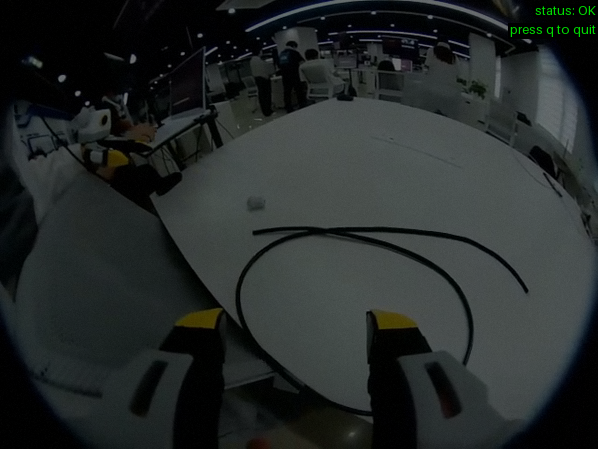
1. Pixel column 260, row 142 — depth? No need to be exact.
60 centimetres.
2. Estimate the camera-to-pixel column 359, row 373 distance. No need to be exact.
16 centimetres.
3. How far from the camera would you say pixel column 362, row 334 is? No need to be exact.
19 centimetres.
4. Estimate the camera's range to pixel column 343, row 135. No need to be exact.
56 centimetres.
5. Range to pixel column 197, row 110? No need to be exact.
52 centimetres.
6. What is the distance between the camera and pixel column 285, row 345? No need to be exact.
19 centimetres.
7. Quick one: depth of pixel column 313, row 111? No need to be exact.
80 centimetres.
